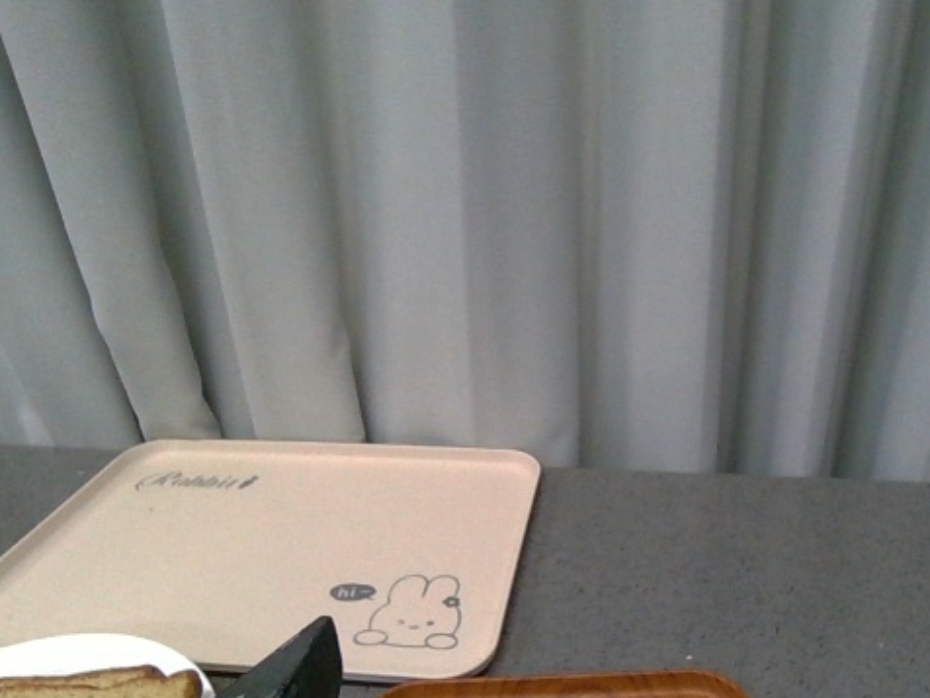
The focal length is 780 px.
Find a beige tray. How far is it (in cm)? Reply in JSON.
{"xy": [204, 548], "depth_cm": 58.8}
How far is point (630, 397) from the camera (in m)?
0.654
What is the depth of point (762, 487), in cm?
66.9
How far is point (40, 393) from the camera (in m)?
0.680
